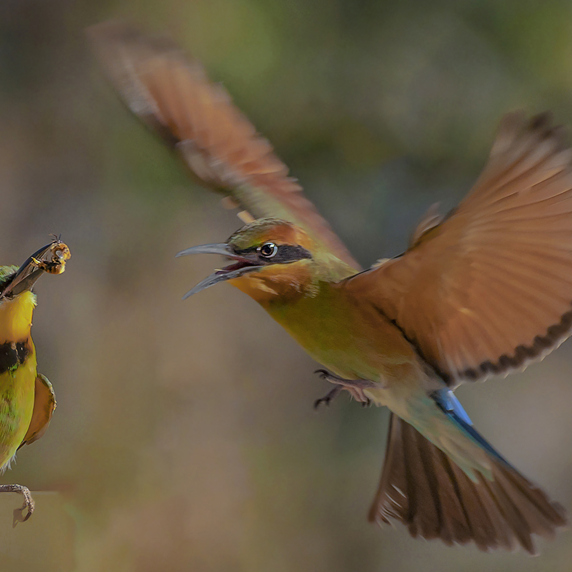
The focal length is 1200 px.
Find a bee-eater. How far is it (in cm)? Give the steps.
Pixel: (406, 296)
Endpoints: (97, 27), (565, 519)
Size in pixels = sqrt((565 - 97)**2 + (519 - 27)**2) = 679 px
True size ~ 28.0 cm
Distance = focal length * true size / size in pixels = 1200 * 28.0 / 679 = 49.5 cm
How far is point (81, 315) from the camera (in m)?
0.66
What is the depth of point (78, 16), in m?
0.68
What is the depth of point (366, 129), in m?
0.69
